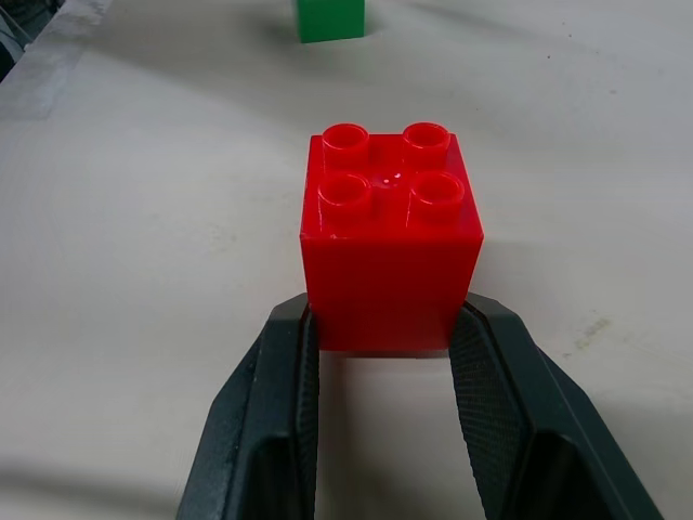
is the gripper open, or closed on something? closed on a red block
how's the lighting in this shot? fairly even, with soft shadows
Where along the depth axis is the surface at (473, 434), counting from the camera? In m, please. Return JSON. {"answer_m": 0.076}
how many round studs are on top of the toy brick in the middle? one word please four
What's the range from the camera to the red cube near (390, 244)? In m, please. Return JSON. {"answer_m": 0.072}
